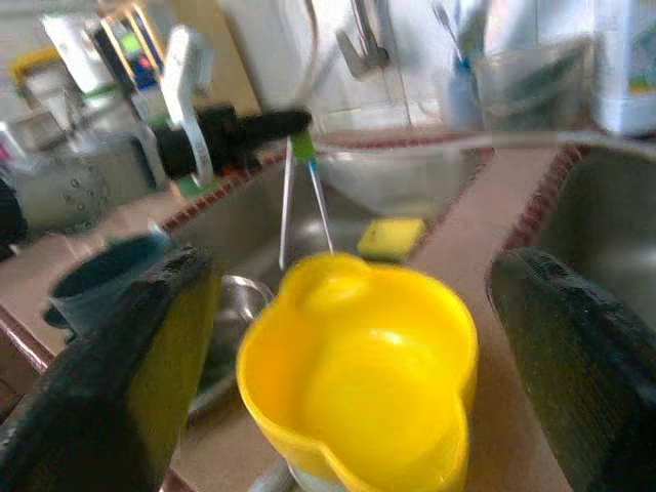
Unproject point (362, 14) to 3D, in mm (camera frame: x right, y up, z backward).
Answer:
(49, 318, -579)

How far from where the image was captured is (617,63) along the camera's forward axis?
0.377 metres

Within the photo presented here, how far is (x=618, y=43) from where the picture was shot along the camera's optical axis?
1.212 ft

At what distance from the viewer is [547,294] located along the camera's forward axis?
0.075 m

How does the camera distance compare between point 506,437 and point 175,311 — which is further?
point 506,437

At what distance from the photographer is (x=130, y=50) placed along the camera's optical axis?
0.702 meters

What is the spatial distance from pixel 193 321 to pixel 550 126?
459 millimetres

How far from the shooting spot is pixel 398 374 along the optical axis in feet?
0.705

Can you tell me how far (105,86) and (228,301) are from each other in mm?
786

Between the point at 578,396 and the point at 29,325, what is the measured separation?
0.559 metres

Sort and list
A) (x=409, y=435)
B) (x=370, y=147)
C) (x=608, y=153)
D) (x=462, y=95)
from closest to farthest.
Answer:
1. (x=409, y=435)
2. (x=608, y=153)
3. (x=462, y=95)
4. (x=370, y=147)

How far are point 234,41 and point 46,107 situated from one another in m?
0.456

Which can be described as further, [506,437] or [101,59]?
[101,59]

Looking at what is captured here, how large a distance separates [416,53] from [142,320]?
24.30 inches

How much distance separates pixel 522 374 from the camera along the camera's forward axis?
8.6 centimetres

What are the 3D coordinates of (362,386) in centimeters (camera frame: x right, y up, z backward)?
(1.8, -7.7, -21.6)

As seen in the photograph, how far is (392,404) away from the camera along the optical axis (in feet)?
0.662

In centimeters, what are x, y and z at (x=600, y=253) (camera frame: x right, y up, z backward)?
(31.0, -1.5, -46.5)

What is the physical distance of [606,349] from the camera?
0.062 meters

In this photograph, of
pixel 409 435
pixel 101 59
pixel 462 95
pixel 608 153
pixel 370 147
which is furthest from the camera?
pixel 101 59

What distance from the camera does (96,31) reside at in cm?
75.6

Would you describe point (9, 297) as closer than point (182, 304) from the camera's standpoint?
No
